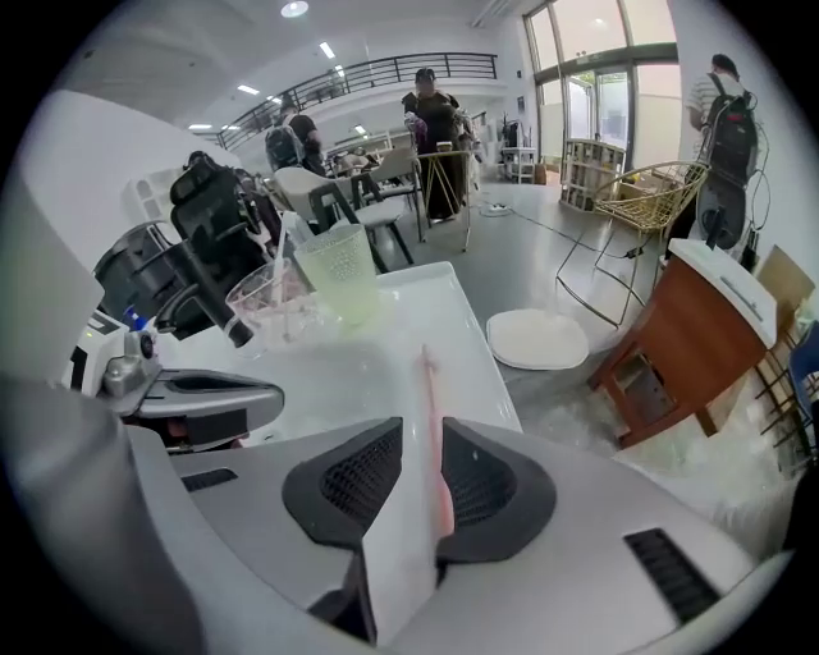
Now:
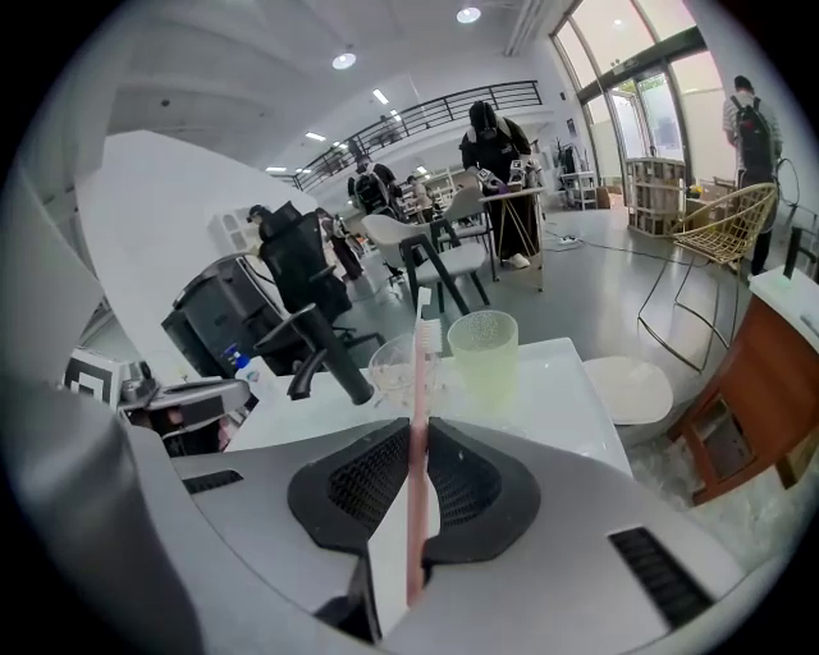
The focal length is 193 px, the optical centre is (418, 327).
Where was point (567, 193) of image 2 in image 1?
[506, 166]
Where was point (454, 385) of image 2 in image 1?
[325, 313]
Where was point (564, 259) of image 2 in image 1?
[492, 224]
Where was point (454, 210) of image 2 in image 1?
[383, 169]
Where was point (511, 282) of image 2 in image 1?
[436, 242]
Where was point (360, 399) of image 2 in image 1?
[240, 341]
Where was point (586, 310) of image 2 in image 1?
[506, 269]
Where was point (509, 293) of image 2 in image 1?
[433, 253]
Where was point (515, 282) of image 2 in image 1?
[440, 242]
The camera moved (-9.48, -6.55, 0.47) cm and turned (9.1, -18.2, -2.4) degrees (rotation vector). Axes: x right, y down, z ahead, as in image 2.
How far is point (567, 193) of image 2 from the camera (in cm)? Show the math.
In image 1: (506, 166)
Lens distortion: too large to triangulate
Depth by eye: about 309.3 cm
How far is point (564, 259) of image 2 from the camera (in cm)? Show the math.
In image 1: (492, 224)
Lens distortion: too large to triangulate
Depth by eye: about 143.4 cm
